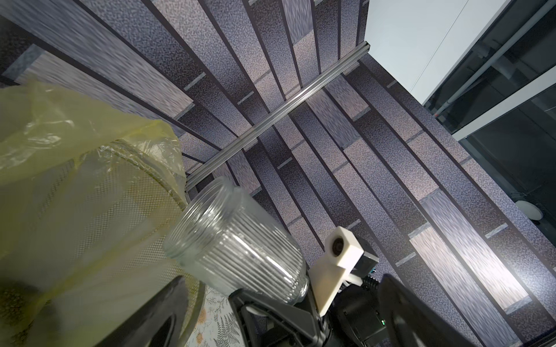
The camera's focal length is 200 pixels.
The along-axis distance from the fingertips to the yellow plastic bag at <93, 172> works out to 14.3cm.
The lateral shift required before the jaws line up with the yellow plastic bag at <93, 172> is 22.2cm left.
